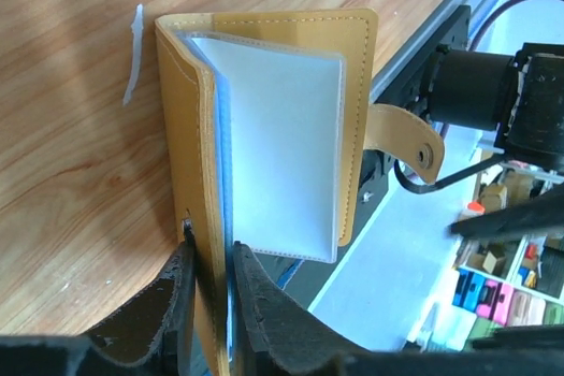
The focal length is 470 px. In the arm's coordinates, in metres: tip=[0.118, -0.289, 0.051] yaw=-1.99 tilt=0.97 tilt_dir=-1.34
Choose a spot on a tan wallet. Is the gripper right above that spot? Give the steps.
Tan wallet: pixel (275, 123)
Spot straight below the gripper: (122, 214)
Offset right in the image ≈ 0.021 m
Offset up in the image ≈ 0.040 m
Image right, in the arm's axes = (cos(yaw), sin(yaw)) = (cos(-1.99), sin(-1.99)) = (-0.407, -0.913)
Image up, in the arm's axes = (-sin(yaw), cos(yaw)) = (0.913, -0.407)
Move = offset right × image right + offset up × image up = 0.021 × (-0.407, -0.913) + 0.040 × (0.913, -0.407) = (0.028, -0.035) m
Goal = tip + move = (0.118, -0.289) + (0.028, -0.035) = (0.146, -0.324) m
Distance to move = √(0.028² + (-0.035)²) = 0.045 m
Lined up (within 0.02 m)? 0.045 ≥ 0.02, so no
